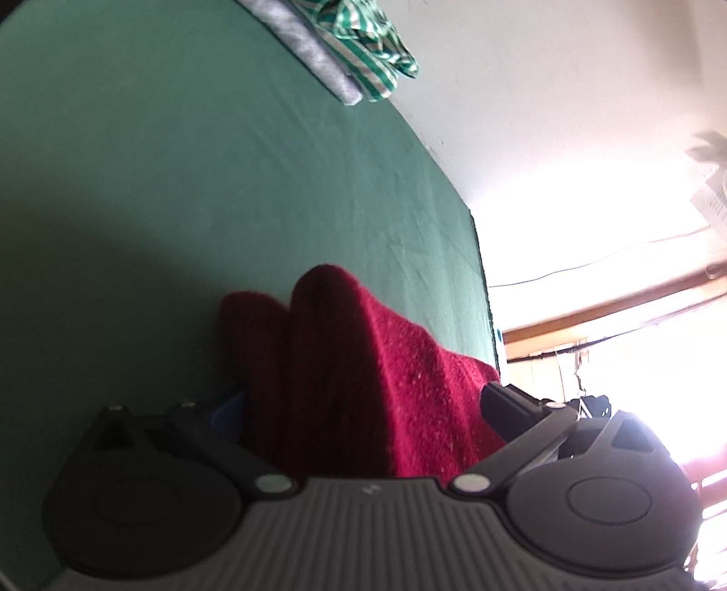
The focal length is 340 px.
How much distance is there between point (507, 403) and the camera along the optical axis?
11.6 cm

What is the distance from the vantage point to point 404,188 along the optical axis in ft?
1.438

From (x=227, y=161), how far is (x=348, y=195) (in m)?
0.136

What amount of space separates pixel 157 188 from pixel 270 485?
0.135 meters

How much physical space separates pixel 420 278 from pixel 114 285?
332mm

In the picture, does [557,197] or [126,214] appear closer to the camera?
[126,214]

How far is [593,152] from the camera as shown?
0.656 meters

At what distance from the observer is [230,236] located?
0.526ft

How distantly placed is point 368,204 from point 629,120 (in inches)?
28.84

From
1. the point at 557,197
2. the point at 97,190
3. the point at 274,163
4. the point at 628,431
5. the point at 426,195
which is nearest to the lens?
the point at 628,431

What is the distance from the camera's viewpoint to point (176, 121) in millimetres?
138

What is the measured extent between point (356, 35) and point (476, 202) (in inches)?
25.36

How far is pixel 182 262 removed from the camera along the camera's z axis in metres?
0.131

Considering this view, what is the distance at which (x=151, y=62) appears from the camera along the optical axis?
0.401ft

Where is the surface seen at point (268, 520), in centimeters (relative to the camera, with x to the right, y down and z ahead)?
(-1.9, 3.8, 4.9)

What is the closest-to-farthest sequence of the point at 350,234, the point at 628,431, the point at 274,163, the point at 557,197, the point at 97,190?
the point at 628,431, the point at 97,190, the point at 274,163, the point at 350,234, the point at 557,197

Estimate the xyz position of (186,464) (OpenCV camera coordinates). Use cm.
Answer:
(-4.2, 3.5, 6.0)

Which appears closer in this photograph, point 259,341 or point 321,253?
point 259,341

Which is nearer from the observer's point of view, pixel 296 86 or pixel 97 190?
pixel 97 190

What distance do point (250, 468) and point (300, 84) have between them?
1.035 ft

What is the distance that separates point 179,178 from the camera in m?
0.136

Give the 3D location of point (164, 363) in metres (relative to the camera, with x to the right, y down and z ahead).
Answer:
(-0.082, 0.023, 0.113)

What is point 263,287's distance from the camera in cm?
17.3
